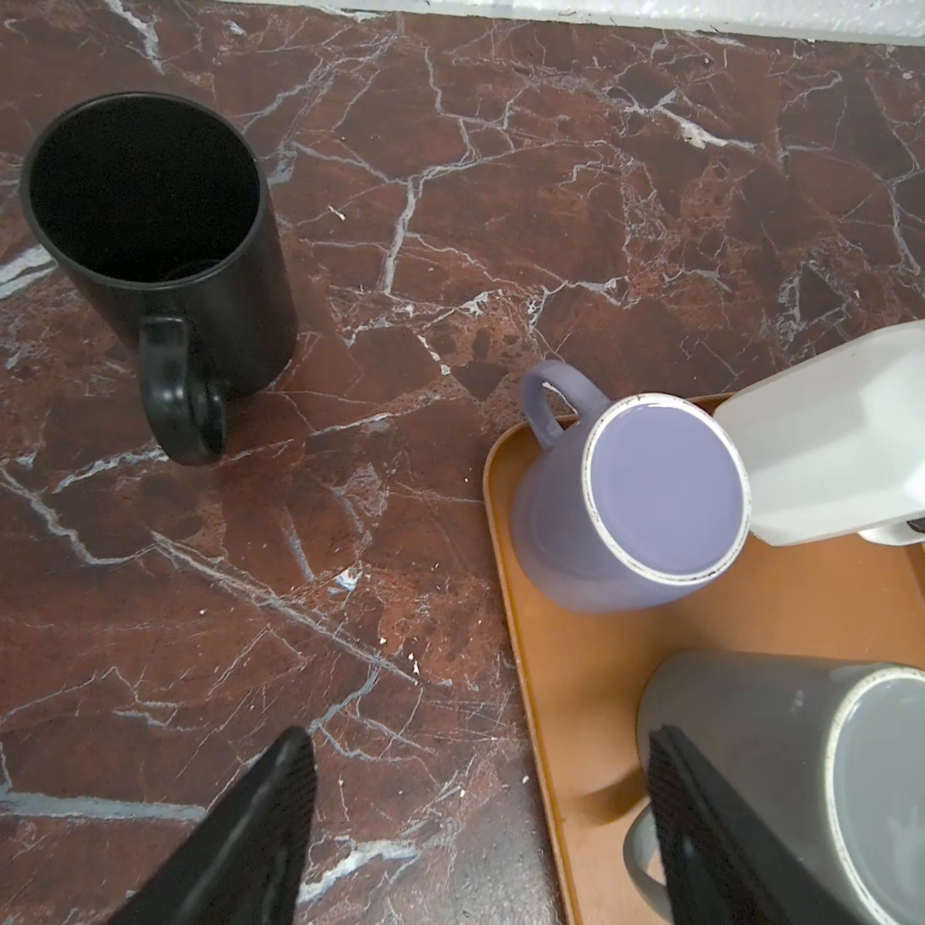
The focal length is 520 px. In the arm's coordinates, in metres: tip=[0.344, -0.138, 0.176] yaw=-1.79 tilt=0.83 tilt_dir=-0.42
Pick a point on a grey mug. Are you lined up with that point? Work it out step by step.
Grey mug: pixel (866, 784)
Spot straight below the gripper: (404, 698)
Error right in the picture ~ 0.136 m
Error up in the picture ~ -0.020 m
Picture right, in the arm's axes = (cos(yaw), sin(yaw)) = (cos(-1.79), sin(-1.79)) = (-0.217, -0.976)
Picture up, in the arm's axes = (-sin(yaw), cos(yaw)) = (0.976, -0.217)
Move = error right * picture right + error up * picture up = 0.136 * (-0.217, -0.976) + (-0.020) * (0.976, -0.217) = (-0.049, -0.128) m
New position = tip + move = (0.344, -0.138) + (-0.049, -0.128) = (0.295, -0.266) m
Length of the move = sqrt((-0.049)**2 + (-0.128)**2) = 0.137 m
Lined up (within 0.02 m)? 0.137 >= 0.02, so no
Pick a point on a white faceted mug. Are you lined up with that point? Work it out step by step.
White faceted mug: pixel (866, 455)
Spot straight below the gripper: (404, 698)
Error right in the picture ~ 0.169 m
Error up in the picture ~ 0.087 m
Picture right, in the arm's axes = (cos(yaw), sin(yaw)) = (cos(-1.79), sin(-1.79)) = (-0.217, -0.976)
Picture up, in the arm's axes = (-sin(yaw), cos(yaw)) = (0.976, -0.217)
Move = error right * picture right + error up * picture up = 0.169 * (-0.217, -0.976) + 0.087 * (0.976, -0.217) = (0.048, -0.184) m
New position = tip + move = (0.344, -0.138) + (0.048, -0.184) = (0.392, -0.322) m
Length of the move = sqrt(0.048**2 + (-0.184)**2) = 0.190 m
Lined up (within 0.02 m)? 0.190 >= 0.02, so no
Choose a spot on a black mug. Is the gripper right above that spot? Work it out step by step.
Black mug: pixel (163, 239)
Spot straight below the gripper: (404, 698)
Error right in the picture ~ -0.129 m
Error up in the picture ~ 0.198 m
Picture right, in the arm's axes = (cos(yaw), sin(yaw)) = (cos(-1.79), sin(-1.79)) = (-0.217, -0.976)
Picture up, in the arm's axes = (-sin(yaw), cos(yaw)) = (0.976, -0.217)
Move = error right * picture right + error up * picture up = -0.129 * (-0.217, -0.976) + 0.198 * (0.976, -0.217) = (0.221, 0.083) m
New position = tip + move = (0.344, -0.138) + (0.221, 0.083) = (0.565, -0.055) m
Length of the move = sqrt(0.221**2 + 0.083**2) = 0.236 m
Lined up (within 0.02 m)? 0.236 >= 0.02, so no
